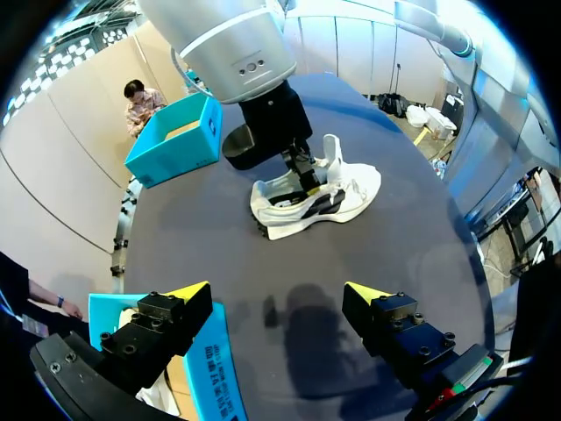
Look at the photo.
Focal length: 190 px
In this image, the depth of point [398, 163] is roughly 17.1 in.
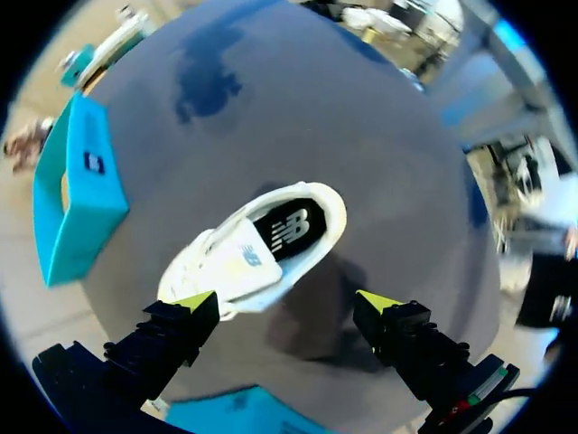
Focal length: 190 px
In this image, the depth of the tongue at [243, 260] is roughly 6.7 in.
